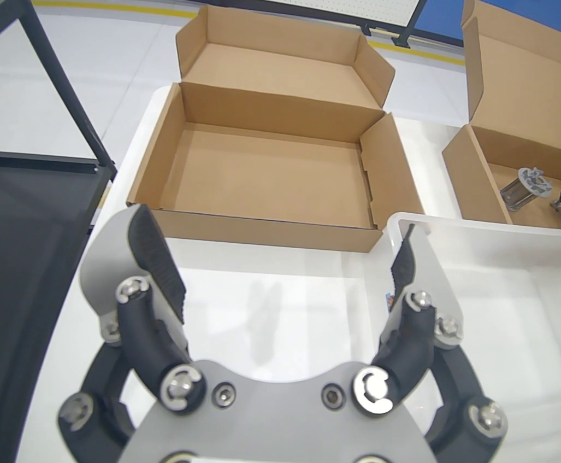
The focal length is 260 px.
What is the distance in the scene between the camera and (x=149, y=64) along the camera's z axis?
124.9cm

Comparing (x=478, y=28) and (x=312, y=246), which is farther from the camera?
(x=478, y=28)

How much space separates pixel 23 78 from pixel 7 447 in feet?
5.033

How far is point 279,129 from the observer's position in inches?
16.28

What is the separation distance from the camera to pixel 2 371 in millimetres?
350

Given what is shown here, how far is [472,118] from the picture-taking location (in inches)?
16.32

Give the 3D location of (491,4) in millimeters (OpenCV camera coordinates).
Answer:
(1413, -1500, 1542)

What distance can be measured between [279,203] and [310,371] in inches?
8.05

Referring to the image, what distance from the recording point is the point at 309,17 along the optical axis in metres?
1.649

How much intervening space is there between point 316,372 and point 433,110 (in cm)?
169.1

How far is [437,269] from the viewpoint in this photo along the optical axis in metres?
0.099

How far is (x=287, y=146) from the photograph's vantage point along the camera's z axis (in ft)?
1.351

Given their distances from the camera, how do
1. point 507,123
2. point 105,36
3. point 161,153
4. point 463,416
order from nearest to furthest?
1. point 463,416
2. point 161,153
3. point 507,123
4. point 105,36

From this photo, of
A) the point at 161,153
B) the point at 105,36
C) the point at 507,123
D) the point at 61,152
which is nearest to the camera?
the point at 161,153

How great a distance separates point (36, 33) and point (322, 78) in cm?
43.3

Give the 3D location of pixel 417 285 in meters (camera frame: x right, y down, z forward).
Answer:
(0.047, 0.019, 0.093)

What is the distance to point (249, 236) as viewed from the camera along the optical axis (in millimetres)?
304

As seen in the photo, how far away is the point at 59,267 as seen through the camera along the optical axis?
0.440 meters

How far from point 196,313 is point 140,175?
15.8 cm

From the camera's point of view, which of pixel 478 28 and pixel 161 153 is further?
pixel 478 28

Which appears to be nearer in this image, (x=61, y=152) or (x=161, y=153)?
(x=161, y=153)

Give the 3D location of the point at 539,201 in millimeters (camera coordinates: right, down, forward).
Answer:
(463, -52, 455)

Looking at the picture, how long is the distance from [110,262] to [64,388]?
24.6 centimetres
